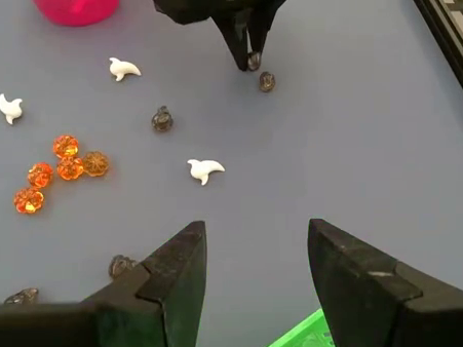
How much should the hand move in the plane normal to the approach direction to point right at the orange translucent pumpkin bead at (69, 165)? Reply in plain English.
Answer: Move 15.1 centimetres left and 3.4 centimetres down.
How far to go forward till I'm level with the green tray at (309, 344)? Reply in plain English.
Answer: Approximately 8.5 centimetres.
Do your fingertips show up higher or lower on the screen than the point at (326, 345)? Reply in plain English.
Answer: The fingertips are higher in the image.
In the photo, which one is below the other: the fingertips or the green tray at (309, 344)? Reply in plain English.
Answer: The green tray at (309, 344) appears below the fingertips in the photo.
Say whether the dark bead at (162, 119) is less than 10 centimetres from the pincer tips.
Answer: No
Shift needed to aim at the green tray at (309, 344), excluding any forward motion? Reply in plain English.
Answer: Adjust 4.9 centimetres right and 13.1 centimetres down.
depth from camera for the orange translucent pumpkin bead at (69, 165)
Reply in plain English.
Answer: The depth is 30.3 centimetres.
